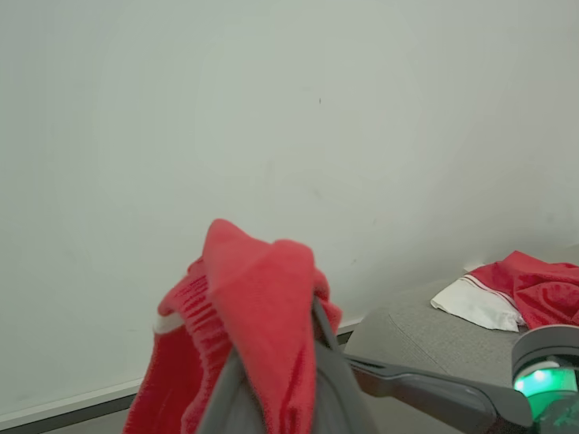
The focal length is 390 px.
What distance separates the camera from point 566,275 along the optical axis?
555 mm

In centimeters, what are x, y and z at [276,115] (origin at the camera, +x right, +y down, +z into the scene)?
(-2.2, -16.5, 64.9)

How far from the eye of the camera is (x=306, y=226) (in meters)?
0.78

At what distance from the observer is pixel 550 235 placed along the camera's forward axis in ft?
4.21

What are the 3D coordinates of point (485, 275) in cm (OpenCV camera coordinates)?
(33.4, 10.1, 65.8)

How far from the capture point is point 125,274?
2.079 feet

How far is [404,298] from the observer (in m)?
0.64

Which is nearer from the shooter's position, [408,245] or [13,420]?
[13,420]

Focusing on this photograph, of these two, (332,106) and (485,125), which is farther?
(485,125)

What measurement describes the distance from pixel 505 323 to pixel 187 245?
1.690ft

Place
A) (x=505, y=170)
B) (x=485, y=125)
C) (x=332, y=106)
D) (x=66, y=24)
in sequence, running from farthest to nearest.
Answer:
(x=505, y=170) > (x=485, y=125) > (x=332, y=106) > (x=66, y=24)

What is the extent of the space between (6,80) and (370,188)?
62.7 cm

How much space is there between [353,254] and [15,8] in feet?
2.32

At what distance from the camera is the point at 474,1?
2.431 feet

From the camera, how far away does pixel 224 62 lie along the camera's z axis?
577 mm

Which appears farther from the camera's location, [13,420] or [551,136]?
[551,136]

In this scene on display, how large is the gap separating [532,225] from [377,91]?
30.93 inches

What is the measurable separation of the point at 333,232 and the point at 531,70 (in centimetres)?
56.7

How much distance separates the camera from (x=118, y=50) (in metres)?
0.51

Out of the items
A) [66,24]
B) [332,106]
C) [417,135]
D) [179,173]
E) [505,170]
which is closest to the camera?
[66,24]

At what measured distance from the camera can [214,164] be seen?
2.072 ft

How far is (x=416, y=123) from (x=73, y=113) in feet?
2.01

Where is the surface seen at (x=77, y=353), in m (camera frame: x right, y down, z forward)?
(-0.378, 0.244, 0.648)
